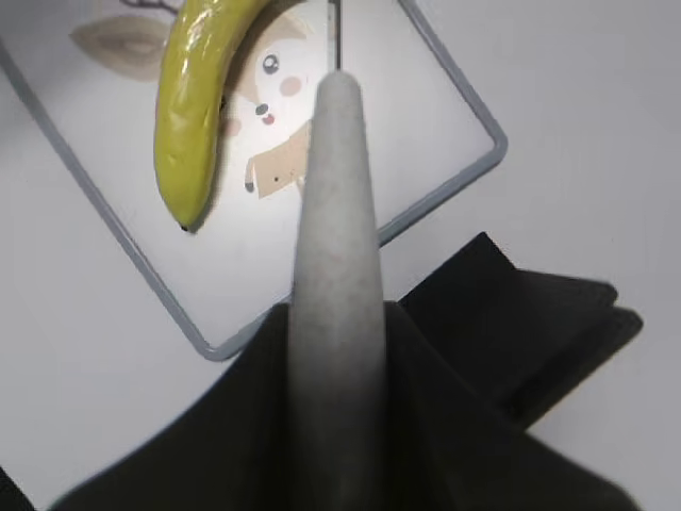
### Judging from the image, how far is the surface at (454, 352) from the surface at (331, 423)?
6.7in

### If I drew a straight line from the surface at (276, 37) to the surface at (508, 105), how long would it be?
5.6in

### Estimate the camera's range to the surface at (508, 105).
12.3in

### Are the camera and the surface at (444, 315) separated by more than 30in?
No

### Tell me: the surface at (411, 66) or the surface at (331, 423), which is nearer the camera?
The surface at (331, 423)

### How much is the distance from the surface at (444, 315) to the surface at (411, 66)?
5.8in

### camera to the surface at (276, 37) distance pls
12.2in

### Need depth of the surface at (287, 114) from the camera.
12.2in

